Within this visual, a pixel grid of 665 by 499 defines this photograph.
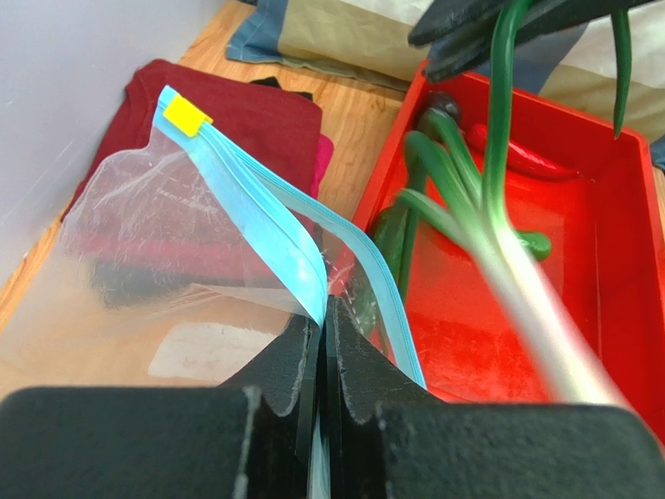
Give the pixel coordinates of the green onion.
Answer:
(490,229)

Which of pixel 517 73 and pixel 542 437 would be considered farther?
pixel 517 73

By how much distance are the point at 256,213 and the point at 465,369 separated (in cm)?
36.4

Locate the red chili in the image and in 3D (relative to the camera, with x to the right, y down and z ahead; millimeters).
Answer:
(526,156), at (247, -119, 576)

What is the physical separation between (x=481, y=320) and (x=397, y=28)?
38.1 centimetres

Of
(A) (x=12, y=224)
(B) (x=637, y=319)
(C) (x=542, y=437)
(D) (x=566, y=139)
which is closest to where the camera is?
(C) (x=542, y=437)

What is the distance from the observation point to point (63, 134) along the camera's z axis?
408mm

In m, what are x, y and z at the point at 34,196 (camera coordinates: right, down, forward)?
(-0.264, -0.047, 0.391)

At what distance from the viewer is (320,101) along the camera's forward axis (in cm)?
60.7

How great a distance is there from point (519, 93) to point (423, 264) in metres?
0.27

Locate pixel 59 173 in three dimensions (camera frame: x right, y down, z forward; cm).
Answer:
(-25.8, -7.2, 41.9)

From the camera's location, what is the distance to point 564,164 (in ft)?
1.97

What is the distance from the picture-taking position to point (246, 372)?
0.282 feet

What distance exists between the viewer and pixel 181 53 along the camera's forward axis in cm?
60.6

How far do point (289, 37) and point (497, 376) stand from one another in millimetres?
496

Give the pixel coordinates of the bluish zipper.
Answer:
(264,202)

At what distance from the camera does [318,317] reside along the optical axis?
4.76 inches

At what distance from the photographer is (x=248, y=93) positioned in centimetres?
53.3

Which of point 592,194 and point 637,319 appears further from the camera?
point 592,194

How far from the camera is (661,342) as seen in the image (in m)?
0.39
